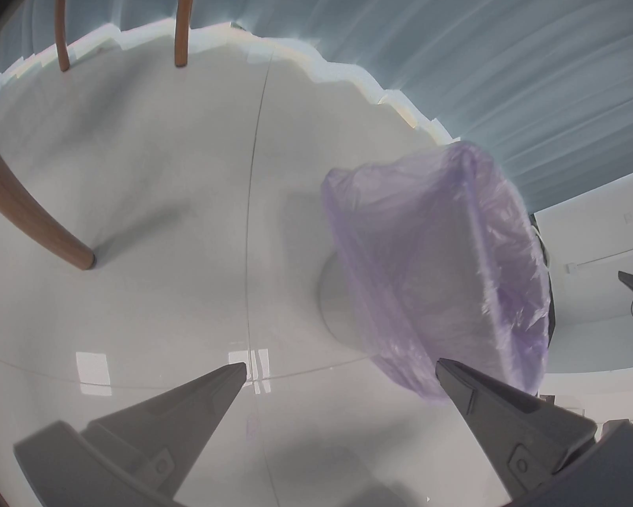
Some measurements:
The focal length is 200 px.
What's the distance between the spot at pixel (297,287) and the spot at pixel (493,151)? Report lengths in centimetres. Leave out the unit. 120
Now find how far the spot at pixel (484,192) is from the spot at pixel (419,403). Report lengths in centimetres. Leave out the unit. 40
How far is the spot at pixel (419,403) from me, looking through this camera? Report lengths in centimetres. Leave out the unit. 32
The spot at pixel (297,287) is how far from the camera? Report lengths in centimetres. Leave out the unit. 29
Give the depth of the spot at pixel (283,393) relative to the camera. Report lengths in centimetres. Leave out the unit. 24
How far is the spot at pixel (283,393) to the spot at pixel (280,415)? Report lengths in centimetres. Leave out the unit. 3
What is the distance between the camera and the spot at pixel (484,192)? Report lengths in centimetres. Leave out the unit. 18
